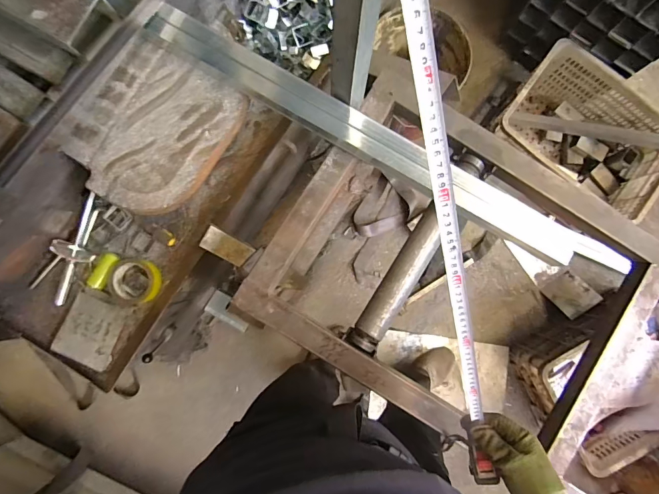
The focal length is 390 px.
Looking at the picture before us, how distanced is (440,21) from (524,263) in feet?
2.826

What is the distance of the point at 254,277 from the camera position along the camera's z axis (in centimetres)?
73.8

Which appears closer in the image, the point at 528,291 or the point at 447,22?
the point at 447,22

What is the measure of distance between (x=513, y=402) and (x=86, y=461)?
138.3cm

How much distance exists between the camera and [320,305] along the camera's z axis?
4.526 feet

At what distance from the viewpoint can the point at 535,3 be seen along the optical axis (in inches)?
45.19

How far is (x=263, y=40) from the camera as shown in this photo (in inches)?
38.15

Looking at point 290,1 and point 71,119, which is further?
point 290,1

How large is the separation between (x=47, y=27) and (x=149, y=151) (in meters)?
0.227

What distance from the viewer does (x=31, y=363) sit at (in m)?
1.454

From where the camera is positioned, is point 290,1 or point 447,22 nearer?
point 290,1

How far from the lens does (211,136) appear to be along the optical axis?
74.7 cm

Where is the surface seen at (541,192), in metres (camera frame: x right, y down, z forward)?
(0.414, -0.105, 0.716)

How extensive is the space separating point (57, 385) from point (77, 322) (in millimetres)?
740

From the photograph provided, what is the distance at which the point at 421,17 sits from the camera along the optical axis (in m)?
0.254

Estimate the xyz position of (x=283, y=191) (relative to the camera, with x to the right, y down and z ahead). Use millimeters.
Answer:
(-159, -199, 1407)

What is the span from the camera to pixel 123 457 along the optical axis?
1.358 metres

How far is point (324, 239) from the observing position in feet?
3.999

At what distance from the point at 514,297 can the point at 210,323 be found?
111.6 cm

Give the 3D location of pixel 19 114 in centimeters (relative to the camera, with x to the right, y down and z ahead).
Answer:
(-53.1, -22.8, 72.0)

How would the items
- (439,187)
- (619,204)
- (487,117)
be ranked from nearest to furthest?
(439,187) → (619,204) → (487,117)

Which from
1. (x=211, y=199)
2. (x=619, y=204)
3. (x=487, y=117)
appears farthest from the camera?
(x=487, y=117)

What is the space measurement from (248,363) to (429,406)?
0.873 m
